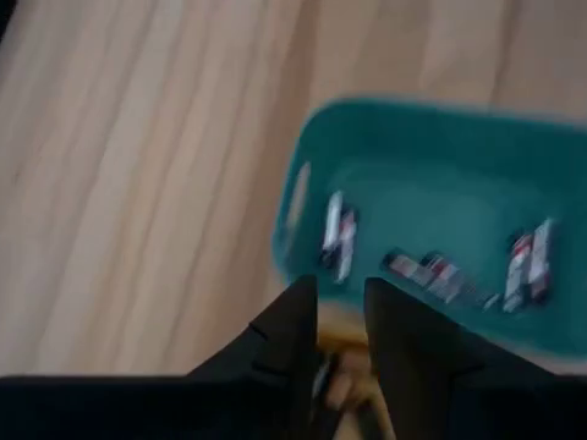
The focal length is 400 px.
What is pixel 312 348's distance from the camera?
0.286 ft

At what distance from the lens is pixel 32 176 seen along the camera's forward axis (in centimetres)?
29.6

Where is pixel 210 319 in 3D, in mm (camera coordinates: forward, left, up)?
(245, 51, -62)

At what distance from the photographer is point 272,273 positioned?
245 millimetres

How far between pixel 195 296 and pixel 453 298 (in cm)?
15.5

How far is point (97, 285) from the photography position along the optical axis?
0.870ft

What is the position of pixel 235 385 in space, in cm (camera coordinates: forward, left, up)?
(3.4, 0.5, -1.4)

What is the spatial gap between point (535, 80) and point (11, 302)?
1.230 ft

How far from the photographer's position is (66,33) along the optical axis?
12.67 inches

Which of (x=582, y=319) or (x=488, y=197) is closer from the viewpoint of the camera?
(x=582, y=319)

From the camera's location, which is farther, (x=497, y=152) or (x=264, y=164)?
(x=264, y=164)

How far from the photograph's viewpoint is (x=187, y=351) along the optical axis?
0.243m

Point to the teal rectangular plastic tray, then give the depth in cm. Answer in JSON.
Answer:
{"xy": [465, 232], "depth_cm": 22.6}

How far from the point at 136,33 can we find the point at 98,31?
0.035 m

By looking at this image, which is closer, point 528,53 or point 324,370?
point 324,370

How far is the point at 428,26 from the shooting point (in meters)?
0.263

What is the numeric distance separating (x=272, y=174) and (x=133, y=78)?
0.136 meters

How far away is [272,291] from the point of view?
0.242m
